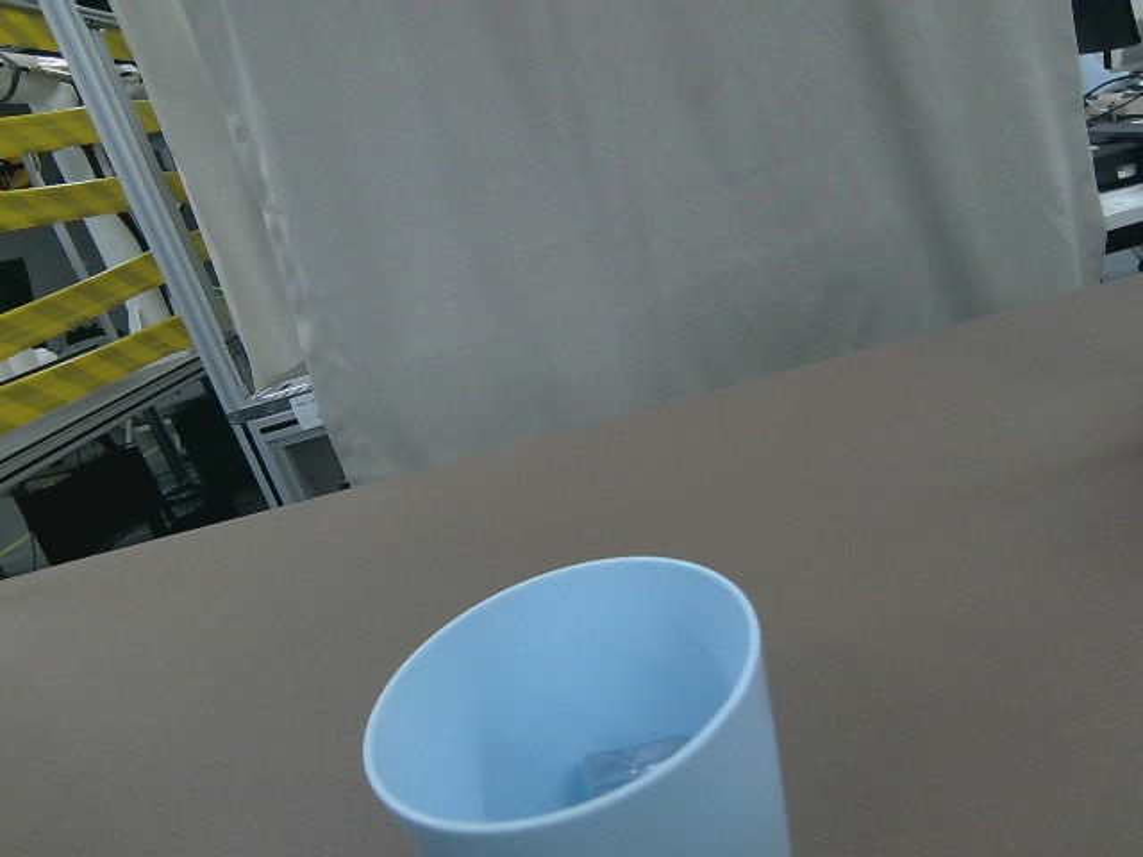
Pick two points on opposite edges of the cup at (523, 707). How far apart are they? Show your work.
Real size ≈ 7.6 cm
Opposite edges: (374, 707), (770, 707)
Apparent size = 770 - 374 = 396 px
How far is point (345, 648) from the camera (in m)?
0.370
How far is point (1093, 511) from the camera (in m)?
0.294
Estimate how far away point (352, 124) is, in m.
1.063
